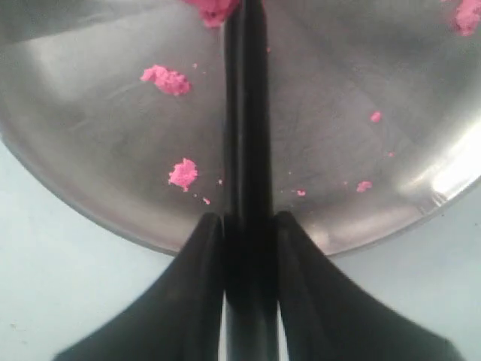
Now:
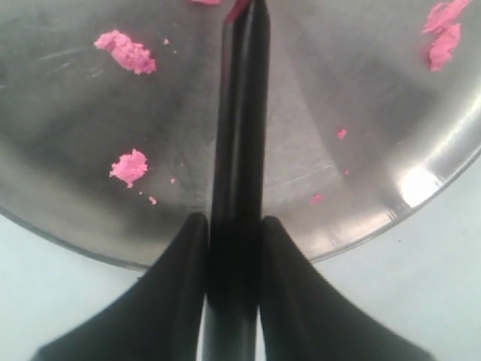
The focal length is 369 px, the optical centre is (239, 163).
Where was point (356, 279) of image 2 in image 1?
[415, 279]
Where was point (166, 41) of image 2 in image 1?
[195, 65]
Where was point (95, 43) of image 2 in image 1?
[141, 78]
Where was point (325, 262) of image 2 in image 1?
[376, 261]
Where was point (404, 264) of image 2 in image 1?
[471, 262]
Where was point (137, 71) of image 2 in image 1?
[175, 94]
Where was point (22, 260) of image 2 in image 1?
[101, 261]
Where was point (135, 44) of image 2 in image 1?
[170, 72]
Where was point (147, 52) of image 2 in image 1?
[181, 76]
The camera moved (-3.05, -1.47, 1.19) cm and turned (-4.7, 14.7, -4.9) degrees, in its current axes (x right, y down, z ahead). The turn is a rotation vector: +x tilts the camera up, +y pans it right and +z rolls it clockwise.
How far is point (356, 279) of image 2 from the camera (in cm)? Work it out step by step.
Match in image 1: (415, 279)
Lens distortion: small
With the camera's turn undone = (415, 279) rotated by (4.7, -14.7, 4.9) degrees = (299, 248)
Parallax in x = 299 - 356 = -57 px
Pixels from centre = 299 - 239 = 60 px
Depth = (focal length * move right - pixels from centre * move ahead) / parallax = (369 * (-3.05) - 60 * 1.19) / (-57) = (-1125.45 - 71.4) / (-57) = -1196.85 / (-57) = 21.0 cm
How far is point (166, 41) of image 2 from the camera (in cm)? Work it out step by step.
Match in image 1: (195, 65)
Lens distortion: small
With the camera's turn undone = (195, 65) rotated by (4.7, -14.7, 4.9) degrees = (102, 16)
Parallax in x = 102 - 166 = -64 px
Pixels from centre = 102 - 239 = -137 px
Depth = (focal length * move right - pixels from centre * move ahead) / parallax = (369 * (-3.05) - (-137) * 1.19) / (-64) = (-1125.45 - (-163.03)) / (-64) = -962.42 / (-64) = 15.0 cm
